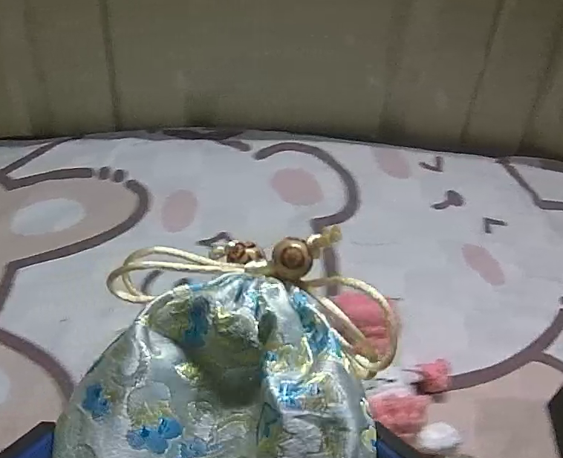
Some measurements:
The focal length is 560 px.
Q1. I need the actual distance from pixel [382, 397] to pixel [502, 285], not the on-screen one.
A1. ~19.5 centimetres.

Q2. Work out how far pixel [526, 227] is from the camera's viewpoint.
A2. ~48.8 centimetres.

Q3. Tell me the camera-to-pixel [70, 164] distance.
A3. ~48.5 centimetres.

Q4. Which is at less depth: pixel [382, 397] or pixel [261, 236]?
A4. Pixel [382, 397].

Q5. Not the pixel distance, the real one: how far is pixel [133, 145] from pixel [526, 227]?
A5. ~37.5 centimetres.

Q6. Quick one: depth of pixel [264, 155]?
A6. ~50.8 centimetres.

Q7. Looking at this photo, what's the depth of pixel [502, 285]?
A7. ~43.2 centimetres.

